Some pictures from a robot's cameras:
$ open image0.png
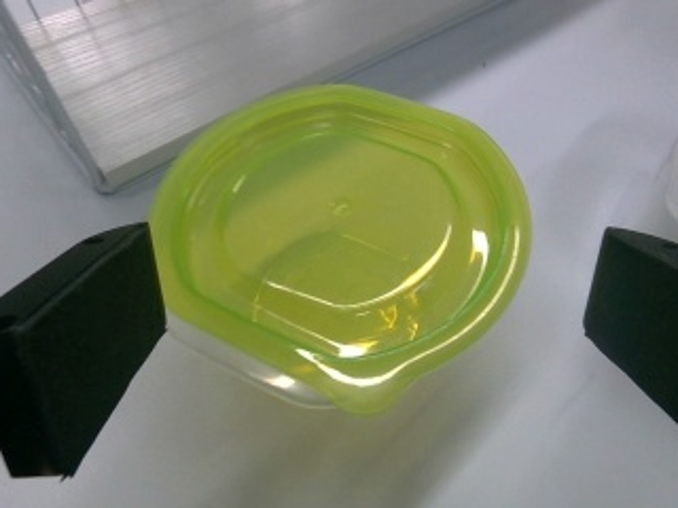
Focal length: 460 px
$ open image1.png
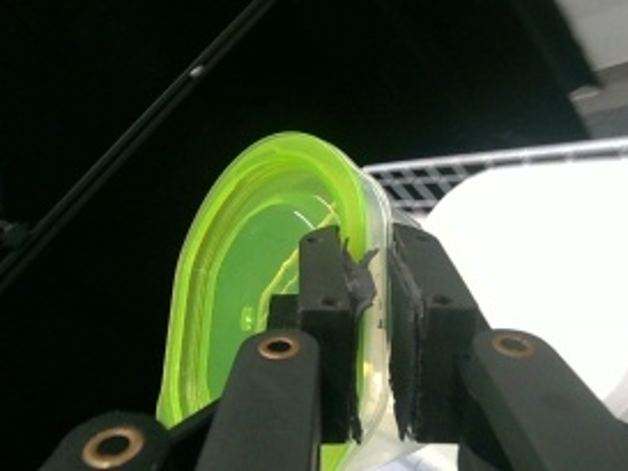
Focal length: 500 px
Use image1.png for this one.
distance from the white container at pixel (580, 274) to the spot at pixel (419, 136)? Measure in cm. 127 cm
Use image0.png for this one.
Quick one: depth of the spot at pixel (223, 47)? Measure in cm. 26 cm
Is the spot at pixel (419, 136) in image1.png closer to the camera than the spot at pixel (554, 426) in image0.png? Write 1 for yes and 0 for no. 0
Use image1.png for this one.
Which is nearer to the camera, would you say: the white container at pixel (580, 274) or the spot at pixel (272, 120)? The white container at pixel (580, 274)
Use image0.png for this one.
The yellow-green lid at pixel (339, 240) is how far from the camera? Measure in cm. 18 cm
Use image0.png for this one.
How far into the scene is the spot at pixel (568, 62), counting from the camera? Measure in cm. 29 cm
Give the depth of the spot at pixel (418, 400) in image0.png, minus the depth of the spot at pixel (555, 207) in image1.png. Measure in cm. -4 cm
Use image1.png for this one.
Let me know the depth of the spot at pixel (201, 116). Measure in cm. 115 cm
